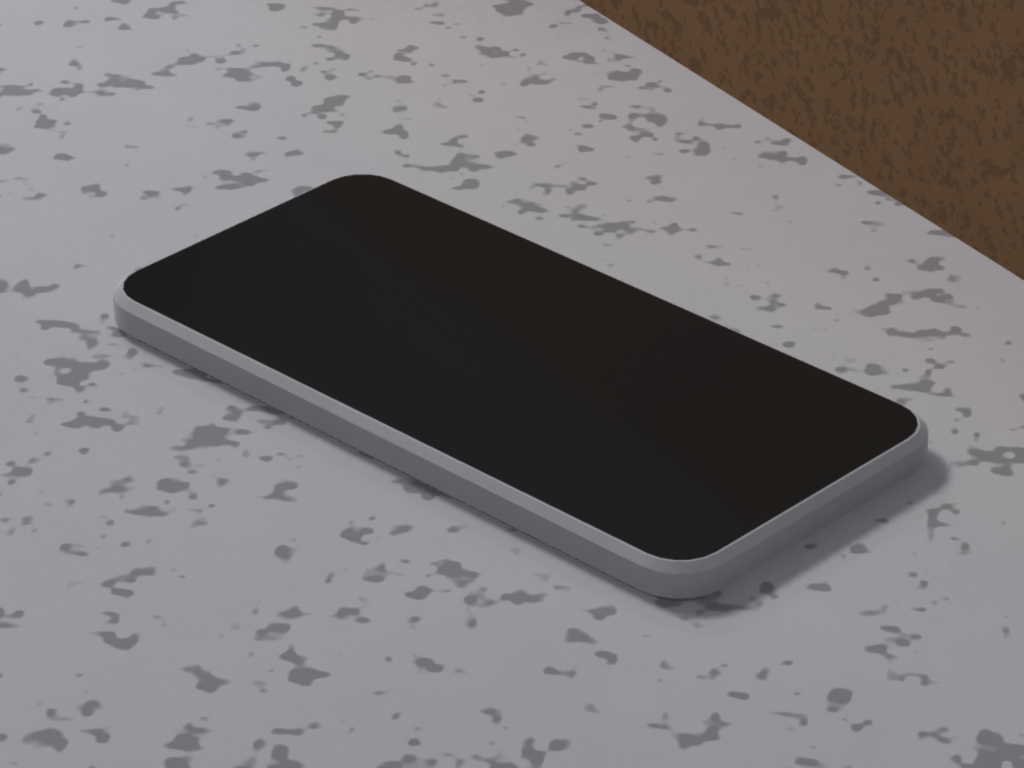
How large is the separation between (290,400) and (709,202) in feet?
0.39

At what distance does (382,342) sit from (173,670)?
103 mm

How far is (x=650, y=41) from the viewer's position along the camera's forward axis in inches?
35.59

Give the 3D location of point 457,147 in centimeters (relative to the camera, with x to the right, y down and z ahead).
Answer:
(-1.1, -4.9, 86.1)

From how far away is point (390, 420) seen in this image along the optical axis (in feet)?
2.45

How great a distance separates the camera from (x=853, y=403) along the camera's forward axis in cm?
75.3

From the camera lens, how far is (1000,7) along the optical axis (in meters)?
0.79

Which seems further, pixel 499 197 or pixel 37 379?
pixel 499 197

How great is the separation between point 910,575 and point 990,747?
0.05 m

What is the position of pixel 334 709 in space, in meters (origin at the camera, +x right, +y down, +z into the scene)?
(-0.029, 0.054, 0.682)

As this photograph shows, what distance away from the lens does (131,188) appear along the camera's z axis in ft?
2.77

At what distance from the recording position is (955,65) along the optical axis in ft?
2.66

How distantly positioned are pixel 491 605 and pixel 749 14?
203mm

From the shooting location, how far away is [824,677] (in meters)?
0.69

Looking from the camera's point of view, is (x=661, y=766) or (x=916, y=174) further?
(x=916, y=174)

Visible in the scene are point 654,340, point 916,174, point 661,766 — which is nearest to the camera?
point 661,766

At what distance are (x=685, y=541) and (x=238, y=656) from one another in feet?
0.26

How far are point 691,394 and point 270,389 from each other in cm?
7.8

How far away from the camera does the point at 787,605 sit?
0.71 metres

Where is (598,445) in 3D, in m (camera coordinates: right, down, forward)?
(0.015, 0.011, 0.740)

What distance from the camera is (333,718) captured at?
2.231 ft

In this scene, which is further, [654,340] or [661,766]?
[654,340]

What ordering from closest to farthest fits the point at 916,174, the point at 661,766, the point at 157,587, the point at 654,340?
the point at 661,766
the point at 157,587
the point at 654,340
the point at 916,174
